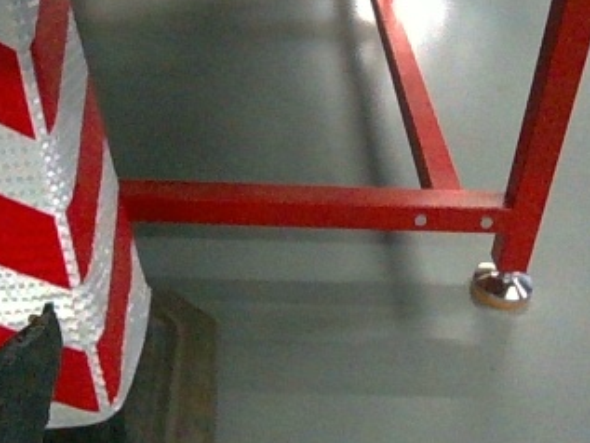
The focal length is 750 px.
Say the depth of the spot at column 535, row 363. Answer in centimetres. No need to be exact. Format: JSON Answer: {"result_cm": 89}
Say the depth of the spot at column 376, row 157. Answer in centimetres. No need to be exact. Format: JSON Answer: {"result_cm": 123}
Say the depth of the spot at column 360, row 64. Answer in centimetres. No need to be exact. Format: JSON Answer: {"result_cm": 156}
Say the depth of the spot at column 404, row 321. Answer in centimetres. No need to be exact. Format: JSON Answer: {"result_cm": 93}
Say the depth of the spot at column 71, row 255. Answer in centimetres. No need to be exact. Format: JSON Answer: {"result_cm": 58}
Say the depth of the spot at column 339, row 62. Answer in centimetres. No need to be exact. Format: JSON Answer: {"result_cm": 157}
